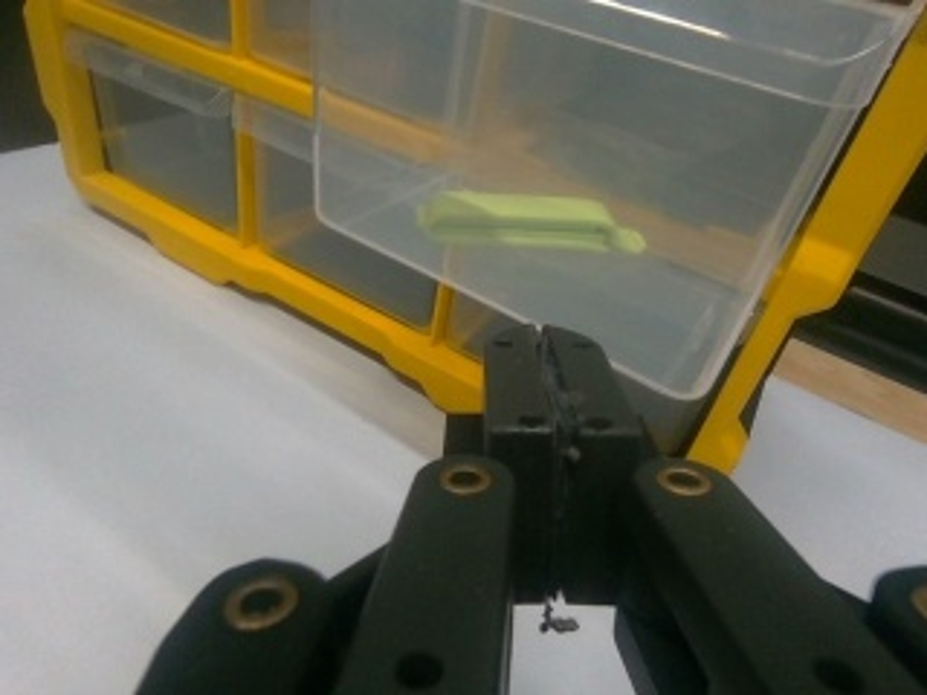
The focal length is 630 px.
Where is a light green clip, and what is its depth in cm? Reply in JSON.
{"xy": [531, 221], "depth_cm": 14.1}
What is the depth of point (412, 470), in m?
0.263
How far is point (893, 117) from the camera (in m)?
0.166
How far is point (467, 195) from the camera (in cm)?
14.5
